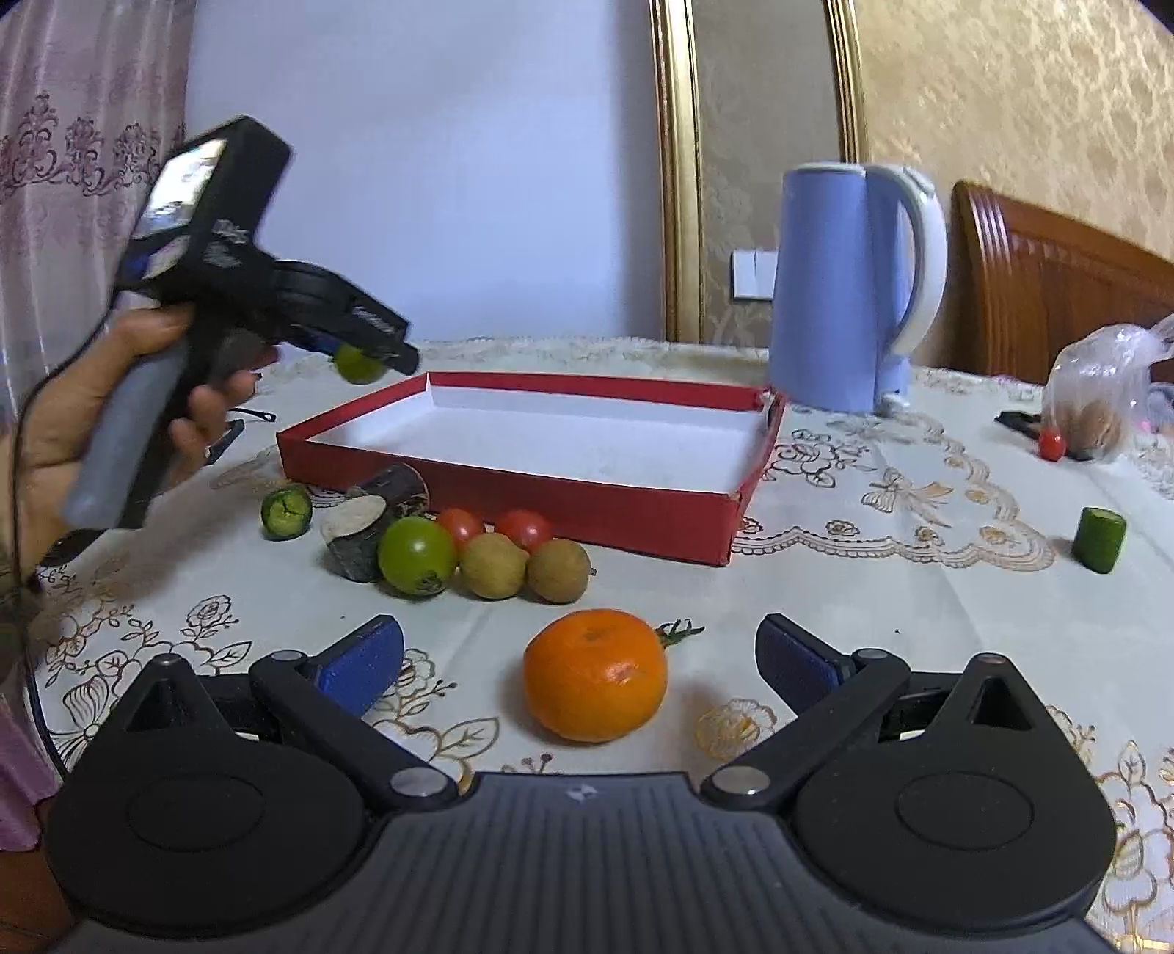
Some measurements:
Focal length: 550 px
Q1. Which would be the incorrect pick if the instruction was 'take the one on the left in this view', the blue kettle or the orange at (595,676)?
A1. the blue kettle

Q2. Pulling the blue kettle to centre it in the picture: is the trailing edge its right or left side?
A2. right

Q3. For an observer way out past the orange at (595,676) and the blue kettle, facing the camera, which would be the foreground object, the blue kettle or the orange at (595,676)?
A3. the blue kettle

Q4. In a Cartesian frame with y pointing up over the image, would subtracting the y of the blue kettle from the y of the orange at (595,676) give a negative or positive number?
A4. negative

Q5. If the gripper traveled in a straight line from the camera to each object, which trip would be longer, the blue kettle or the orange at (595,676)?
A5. the blue kettle

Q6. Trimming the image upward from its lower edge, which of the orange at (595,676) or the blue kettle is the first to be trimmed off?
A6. the orange

